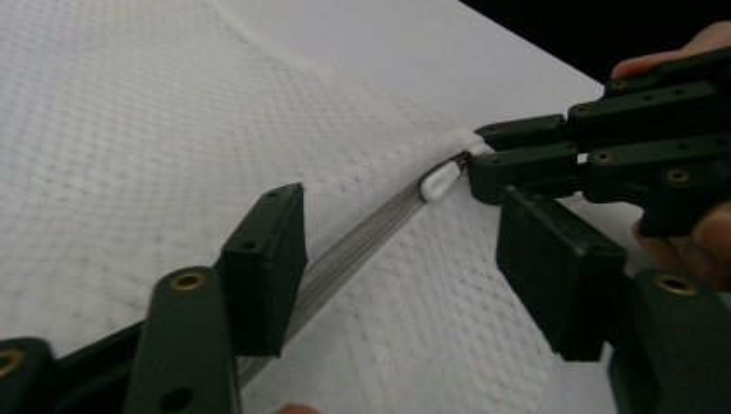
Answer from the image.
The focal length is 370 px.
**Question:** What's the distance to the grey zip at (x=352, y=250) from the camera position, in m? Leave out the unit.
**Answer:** 0.147

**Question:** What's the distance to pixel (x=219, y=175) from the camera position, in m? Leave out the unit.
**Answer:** 0.176

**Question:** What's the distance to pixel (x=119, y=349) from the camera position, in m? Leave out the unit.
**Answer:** 0.063

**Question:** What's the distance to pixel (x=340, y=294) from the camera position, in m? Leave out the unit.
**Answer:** 0.142

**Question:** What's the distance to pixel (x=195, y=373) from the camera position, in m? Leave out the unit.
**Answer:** 0.049

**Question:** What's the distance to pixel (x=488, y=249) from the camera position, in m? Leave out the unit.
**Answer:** 0.185

